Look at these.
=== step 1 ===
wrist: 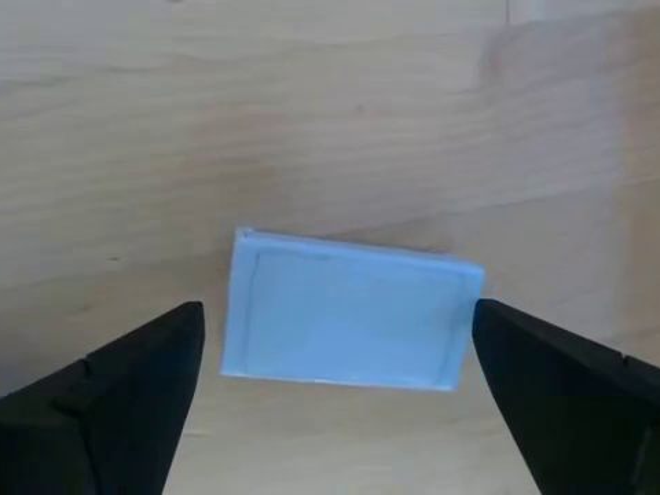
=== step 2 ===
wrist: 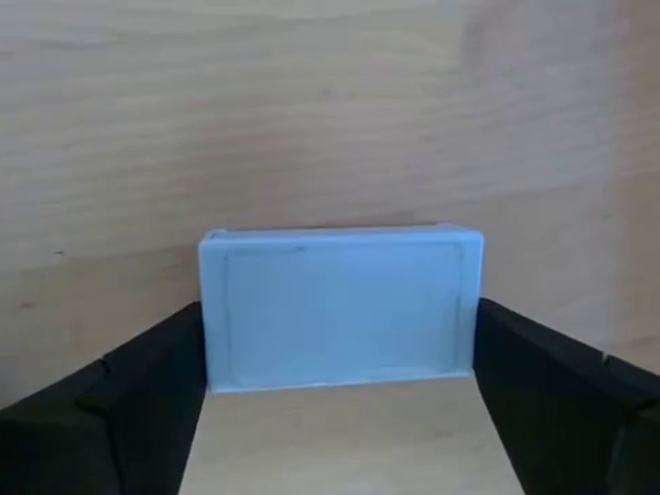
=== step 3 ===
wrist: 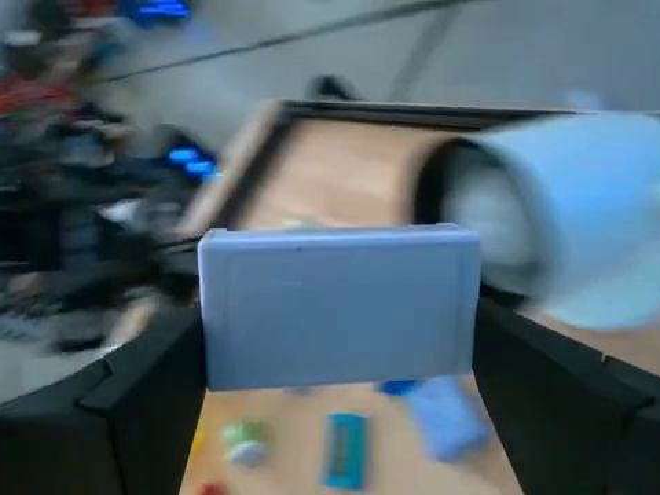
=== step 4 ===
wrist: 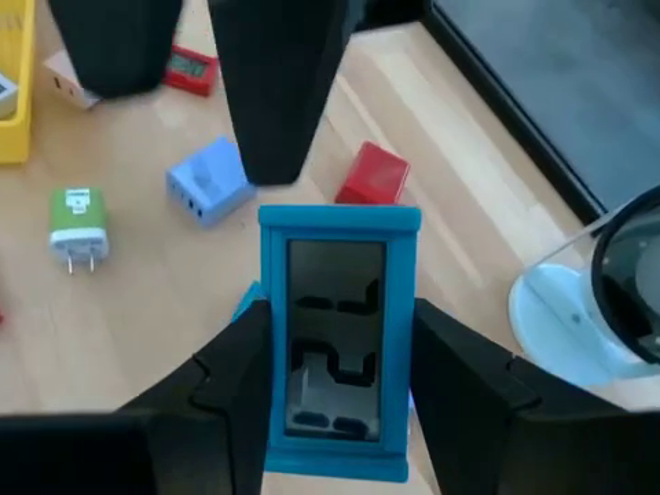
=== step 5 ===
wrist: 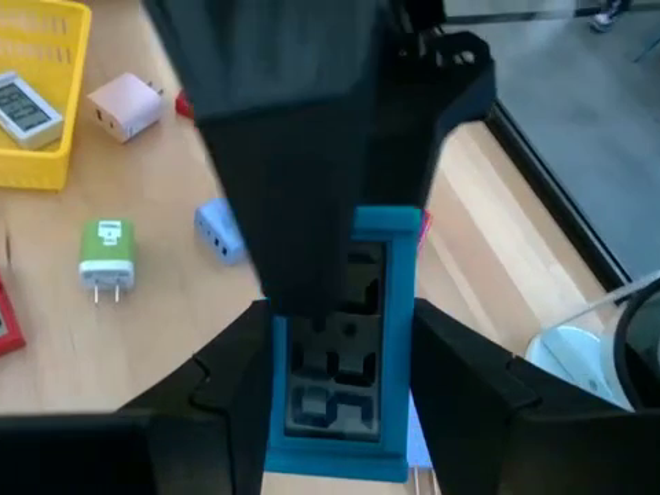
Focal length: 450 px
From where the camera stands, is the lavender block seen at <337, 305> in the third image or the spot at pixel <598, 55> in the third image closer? the lavender block seen at <337, 305> in the third image
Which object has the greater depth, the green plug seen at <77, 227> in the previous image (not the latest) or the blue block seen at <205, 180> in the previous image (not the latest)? the blue block
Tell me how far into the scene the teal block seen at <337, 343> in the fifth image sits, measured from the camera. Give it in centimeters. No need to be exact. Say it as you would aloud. ten centimetres
